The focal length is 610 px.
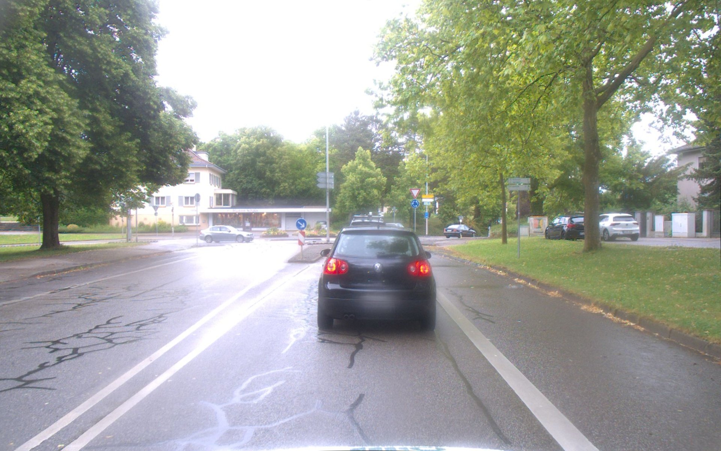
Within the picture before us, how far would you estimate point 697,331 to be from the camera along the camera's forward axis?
27.4 feet

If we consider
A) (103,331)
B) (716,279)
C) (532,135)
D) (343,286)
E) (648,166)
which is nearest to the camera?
(343,286)

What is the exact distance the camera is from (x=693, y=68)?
1387 centimetres

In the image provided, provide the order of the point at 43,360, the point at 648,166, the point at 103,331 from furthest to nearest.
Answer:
the point at 648,166 > the point at 103,331 > the point at 43,360

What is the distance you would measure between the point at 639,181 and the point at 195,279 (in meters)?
38.2

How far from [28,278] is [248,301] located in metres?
10.7

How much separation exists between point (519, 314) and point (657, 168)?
41.2 metres

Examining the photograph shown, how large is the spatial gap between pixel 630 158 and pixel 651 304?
1538 inches

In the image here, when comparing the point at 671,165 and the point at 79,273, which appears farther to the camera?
the point at 671,165

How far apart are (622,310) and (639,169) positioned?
134 ft

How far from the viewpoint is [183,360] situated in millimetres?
6757

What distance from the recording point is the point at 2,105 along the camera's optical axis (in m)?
20.7

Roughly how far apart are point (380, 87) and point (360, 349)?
12.5 m

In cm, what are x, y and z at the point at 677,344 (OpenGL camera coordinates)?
(428, -160, -834)

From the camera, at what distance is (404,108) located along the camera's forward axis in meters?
19.2

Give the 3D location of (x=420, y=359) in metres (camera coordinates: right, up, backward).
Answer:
(0.62, -1.52, -7.03)

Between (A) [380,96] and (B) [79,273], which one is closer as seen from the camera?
(A) [380,96]

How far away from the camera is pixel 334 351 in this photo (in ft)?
25.8

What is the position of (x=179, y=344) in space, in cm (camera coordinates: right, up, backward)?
(-237, -148, -767)

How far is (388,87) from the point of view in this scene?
18.9m

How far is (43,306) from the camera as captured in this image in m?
12.0

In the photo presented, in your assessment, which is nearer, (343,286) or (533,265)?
(343,286)

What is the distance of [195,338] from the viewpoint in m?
8.11
